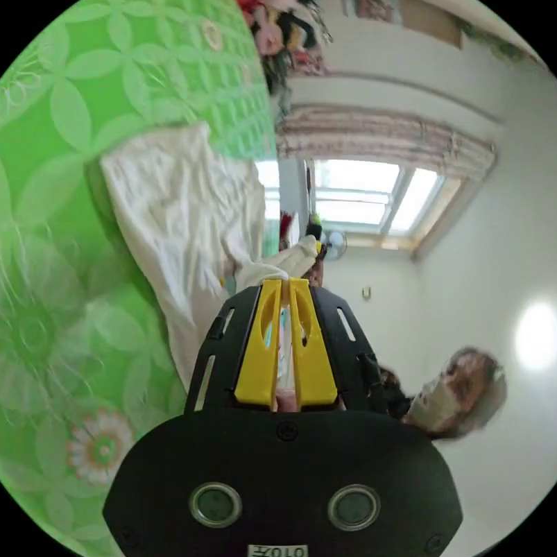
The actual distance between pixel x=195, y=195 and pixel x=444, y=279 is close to 3.2 m.
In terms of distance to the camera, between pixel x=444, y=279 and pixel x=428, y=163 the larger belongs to pixel x=444, y=279.
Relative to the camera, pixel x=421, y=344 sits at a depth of 2.5 m.
